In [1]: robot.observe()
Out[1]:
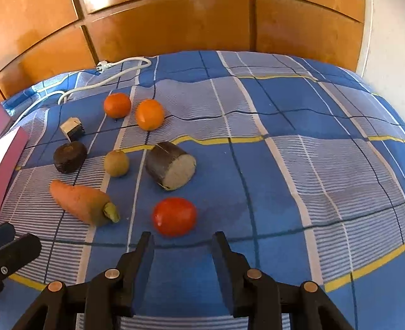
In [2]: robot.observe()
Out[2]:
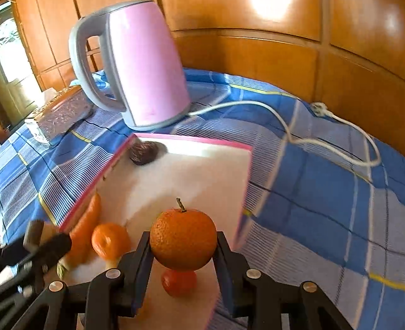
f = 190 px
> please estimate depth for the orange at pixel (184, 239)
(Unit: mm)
91
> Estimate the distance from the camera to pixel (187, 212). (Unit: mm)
104
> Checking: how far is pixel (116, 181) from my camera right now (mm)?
257
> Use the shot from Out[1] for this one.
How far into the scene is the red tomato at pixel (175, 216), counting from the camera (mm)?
126
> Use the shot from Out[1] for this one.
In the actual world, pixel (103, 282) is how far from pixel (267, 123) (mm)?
220
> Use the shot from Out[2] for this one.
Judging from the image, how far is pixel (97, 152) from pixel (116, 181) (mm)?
108
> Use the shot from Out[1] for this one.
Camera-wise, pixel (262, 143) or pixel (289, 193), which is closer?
pixel (289, 193)
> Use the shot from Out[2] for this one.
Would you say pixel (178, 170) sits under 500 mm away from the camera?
yes
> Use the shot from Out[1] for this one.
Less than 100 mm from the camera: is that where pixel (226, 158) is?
no
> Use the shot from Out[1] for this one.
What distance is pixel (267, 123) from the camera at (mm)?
219
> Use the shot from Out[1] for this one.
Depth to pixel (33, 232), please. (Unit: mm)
133
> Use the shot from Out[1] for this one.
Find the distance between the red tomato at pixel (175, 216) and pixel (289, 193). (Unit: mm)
95
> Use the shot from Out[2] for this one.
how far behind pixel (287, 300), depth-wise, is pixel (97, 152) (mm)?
261
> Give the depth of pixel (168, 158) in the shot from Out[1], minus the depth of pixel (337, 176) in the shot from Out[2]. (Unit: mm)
-92
